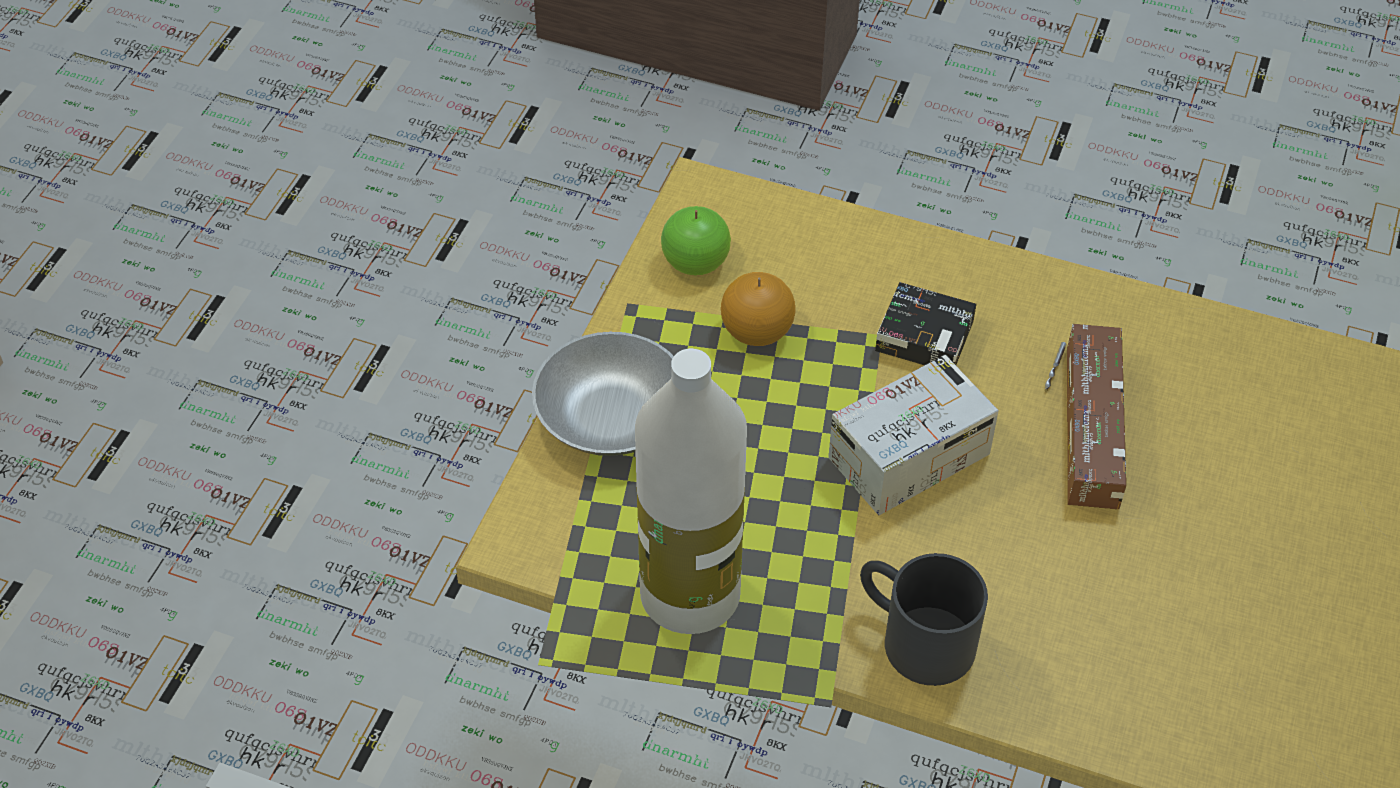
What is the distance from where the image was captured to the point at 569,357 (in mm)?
1862

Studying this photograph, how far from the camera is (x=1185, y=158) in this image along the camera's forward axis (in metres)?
3.275

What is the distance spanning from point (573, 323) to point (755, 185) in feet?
3.391

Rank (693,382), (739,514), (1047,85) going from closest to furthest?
(693,382) < (739,514) < (1047,85)

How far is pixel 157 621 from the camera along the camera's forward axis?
2.698 m

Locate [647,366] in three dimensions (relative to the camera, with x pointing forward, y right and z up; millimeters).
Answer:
(1867, -50, 26)

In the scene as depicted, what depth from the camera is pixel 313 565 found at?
9.044ft

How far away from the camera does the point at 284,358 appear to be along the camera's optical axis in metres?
2.992

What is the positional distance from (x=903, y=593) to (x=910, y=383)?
8.33 inches

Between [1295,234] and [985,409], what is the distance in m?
1.583

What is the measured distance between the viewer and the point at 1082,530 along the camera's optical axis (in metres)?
1.773

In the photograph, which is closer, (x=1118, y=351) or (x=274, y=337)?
(x=1118, y=351)

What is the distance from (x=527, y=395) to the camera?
295.0 cm

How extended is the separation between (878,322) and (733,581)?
371 millimetres

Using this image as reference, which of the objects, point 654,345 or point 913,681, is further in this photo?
point 654,345

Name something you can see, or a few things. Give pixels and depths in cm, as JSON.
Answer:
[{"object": "bowl", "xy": [599, 390], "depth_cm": 186.5}, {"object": "box", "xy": [924, 325], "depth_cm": 188.7}]

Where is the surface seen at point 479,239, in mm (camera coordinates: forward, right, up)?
(3150, -352, 246)

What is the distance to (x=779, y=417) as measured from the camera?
185.1 cm
